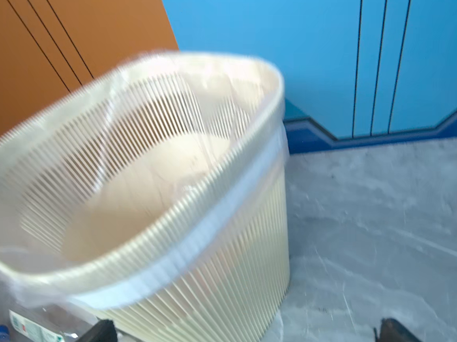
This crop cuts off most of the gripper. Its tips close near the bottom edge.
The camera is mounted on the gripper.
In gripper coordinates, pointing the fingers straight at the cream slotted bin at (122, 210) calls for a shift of 0.170 m left and 0.116 m down.
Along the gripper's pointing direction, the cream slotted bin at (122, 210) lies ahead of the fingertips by 0.257 m.
